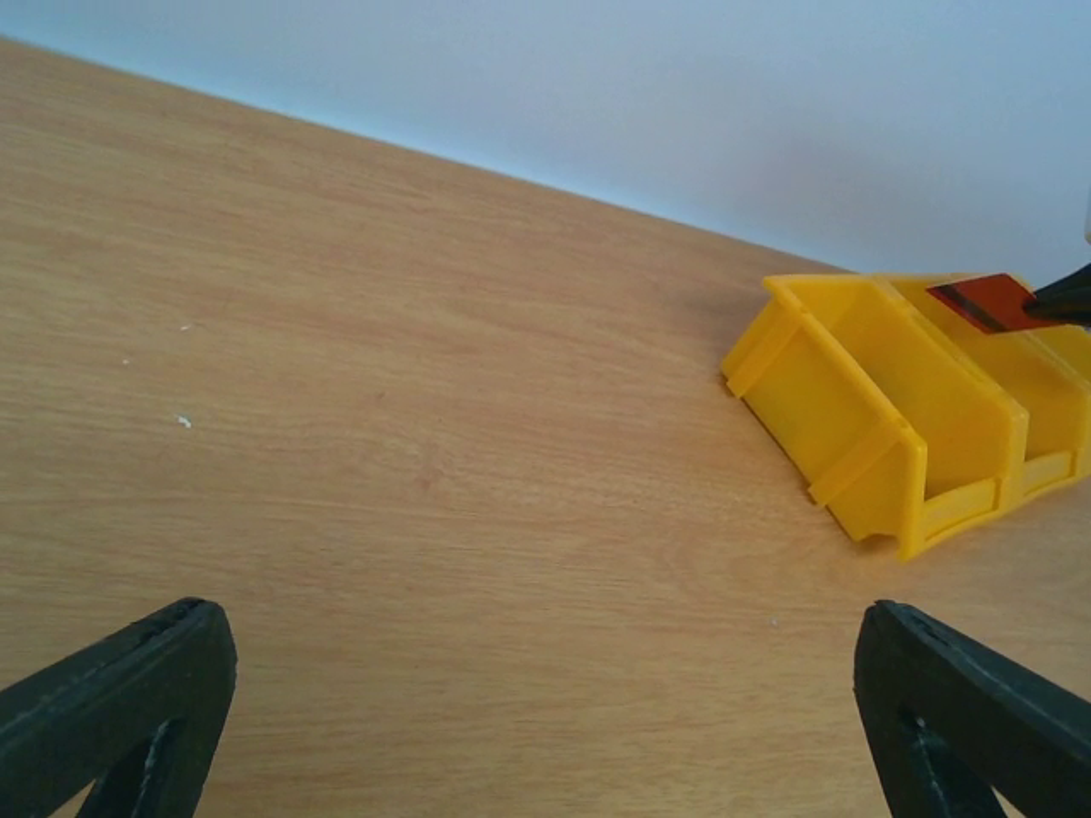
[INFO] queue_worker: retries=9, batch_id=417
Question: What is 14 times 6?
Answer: 14 times 6 is 84.

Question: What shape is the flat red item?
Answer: Roughly a flat four-sided shape

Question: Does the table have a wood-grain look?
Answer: Yes, its surface shows a wood grain.

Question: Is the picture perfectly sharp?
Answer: No, it looks a little soft and grainy.

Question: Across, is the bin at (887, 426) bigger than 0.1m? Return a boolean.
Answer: true

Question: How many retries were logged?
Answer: The log shows 9 retries.

